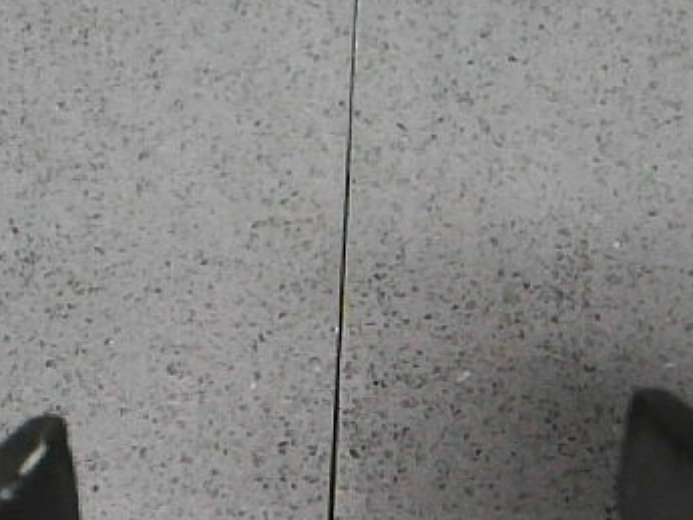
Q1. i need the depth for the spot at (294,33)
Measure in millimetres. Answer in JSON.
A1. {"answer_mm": 366}

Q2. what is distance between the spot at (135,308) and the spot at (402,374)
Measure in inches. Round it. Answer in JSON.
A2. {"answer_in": 4}

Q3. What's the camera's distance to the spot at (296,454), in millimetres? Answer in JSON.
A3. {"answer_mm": 325}

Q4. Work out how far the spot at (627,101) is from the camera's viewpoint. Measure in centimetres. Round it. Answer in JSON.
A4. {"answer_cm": 35}

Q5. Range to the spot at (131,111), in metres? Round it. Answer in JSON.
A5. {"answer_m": 0.36}

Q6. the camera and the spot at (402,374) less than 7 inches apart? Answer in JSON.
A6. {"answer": false}

